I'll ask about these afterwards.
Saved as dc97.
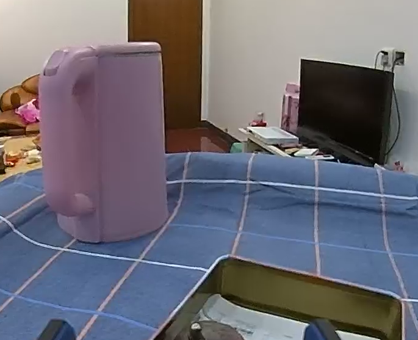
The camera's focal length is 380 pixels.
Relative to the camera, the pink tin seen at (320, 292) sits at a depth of 27 cm.
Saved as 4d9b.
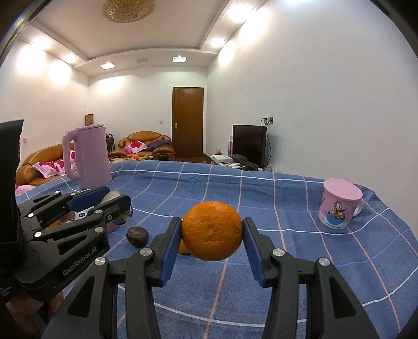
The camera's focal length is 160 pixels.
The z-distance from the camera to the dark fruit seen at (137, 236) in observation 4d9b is 22 cm.
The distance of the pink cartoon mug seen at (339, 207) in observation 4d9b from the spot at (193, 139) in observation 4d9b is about 439 cm.
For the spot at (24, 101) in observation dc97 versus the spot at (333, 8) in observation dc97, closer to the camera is the spot at (333, 8) in observation dc97.
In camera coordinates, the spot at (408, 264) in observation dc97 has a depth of 36 cm.
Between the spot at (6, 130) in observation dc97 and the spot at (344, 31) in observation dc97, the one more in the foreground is the spot at (344, 31) in observation dc97.
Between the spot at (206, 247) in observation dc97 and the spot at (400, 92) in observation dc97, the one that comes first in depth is the spot at (206, 247) in observation dc97.
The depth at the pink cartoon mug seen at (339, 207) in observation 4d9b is 24 cm.
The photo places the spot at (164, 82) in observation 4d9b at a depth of 368 cm.
